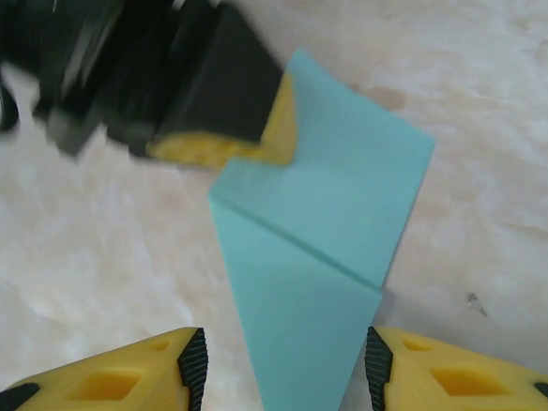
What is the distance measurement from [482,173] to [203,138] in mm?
150

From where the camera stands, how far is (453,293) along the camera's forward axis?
0.562 ft

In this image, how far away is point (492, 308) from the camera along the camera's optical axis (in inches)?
6.50

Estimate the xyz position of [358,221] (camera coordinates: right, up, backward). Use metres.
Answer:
(0.045, -0.009, -0.193)

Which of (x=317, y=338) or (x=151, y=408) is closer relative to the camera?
(x=151, y=408)

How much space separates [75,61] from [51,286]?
166 millimetres

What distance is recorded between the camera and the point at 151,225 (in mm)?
223

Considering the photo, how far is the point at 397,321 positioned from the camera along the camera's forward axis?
6.75 inches

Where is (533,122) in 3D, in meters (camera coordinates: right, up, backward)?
(0.144, 0.046, -0.199)

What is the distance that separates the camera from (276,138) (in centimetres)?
15.1

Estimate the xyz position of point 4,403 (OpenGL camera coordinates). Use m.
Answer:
(-0.043, -0.032, -0.060)

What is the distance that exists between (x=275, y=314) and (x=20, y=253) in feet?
0.567

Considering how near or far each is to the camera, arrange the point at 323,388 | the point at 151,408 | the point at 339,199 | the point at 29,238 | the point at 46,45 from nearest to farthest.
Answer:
1. the point at 151,408
2. the point at 46,45
3. the point at 323,388
4. the point at 339,199
5. the point at 29,238

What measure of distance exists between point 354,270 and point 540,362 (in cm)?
8.7

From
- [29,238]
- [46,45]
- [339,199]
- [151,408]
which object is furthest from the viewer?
[29,238]

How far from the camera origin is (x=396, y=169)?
20.2 centimetres

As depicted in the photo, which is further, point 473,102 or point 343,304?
point 473,102

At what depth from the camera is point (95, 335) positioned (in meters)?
0.201

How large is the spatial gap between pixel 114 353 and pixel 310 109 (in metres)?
0.184

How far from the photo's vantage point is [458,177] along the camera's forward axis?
19.5 centimetres

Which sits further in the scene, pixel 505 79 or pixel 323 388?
pixel 505 79

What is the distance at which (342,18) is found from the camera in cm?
26.5

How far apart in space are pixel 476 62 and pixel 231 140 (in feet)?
0.590
